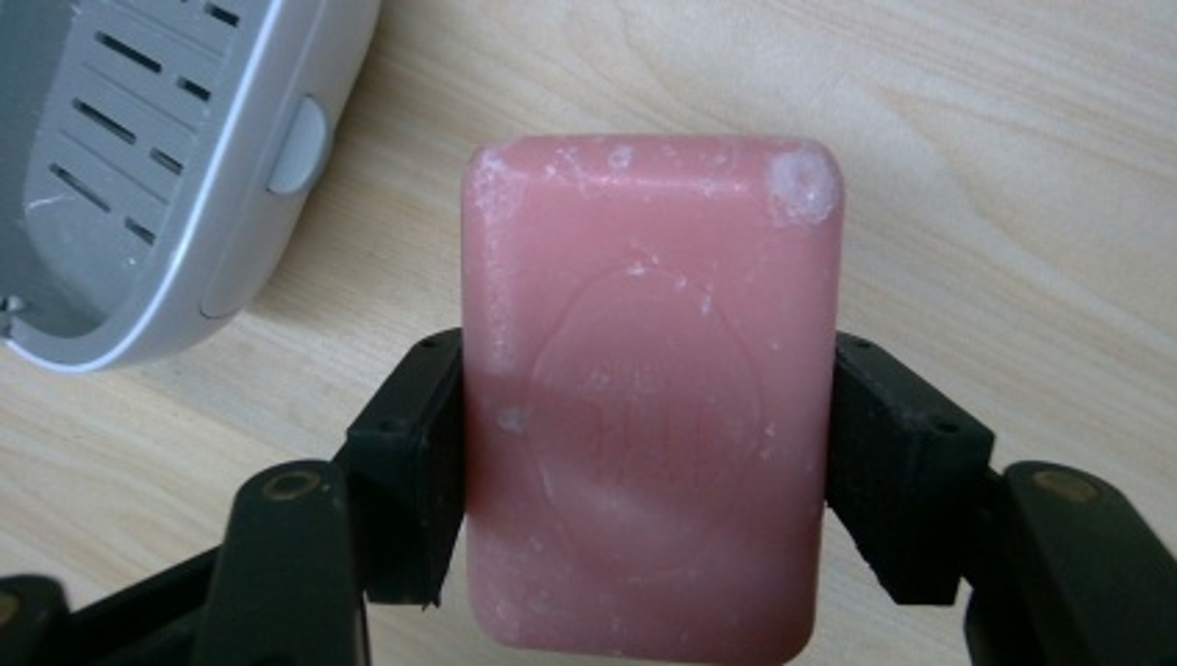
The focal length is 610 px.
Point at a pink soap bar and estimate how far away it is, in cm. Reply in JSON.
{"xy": [648, 387], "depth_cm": 7.9}
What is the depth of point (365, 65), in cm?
15.7
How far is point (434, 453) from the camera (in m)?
0.073
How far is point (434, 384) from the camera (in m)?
0.080
